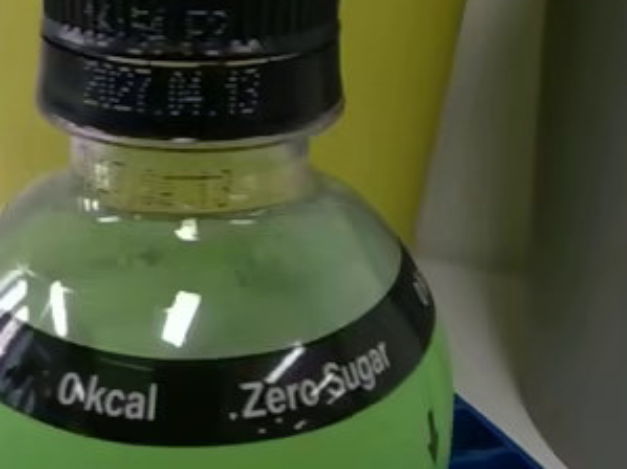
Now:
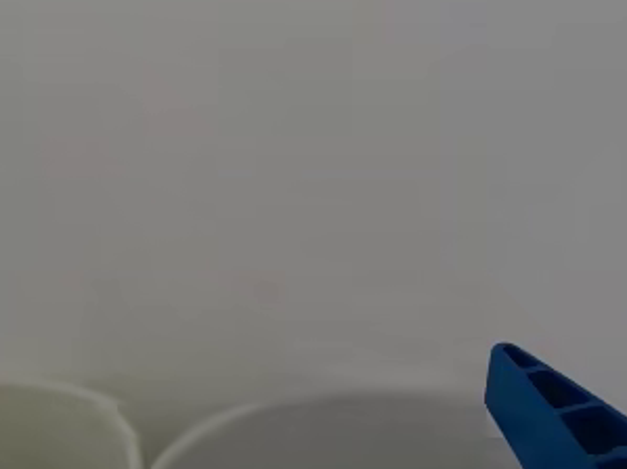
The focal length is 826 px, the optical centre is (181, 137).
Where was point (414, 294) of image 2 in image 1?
out of view
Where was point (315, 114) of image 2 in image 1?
out of view
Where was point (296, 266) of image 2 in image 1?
out of view
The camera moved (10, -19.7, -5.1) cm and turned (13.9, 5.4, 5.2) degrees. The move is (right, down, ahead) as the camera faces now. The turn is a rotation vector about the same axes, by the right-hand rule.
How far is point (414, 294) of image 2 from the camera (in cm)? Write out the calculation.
In image 1: out of view, so can't triangulate
Estimated depth ≈ 38.6 cm
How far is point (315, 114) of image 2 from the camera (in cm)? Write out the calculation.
In image 1: out of view, so can't triangulate
Estimated depth ≈ 37.6 cm
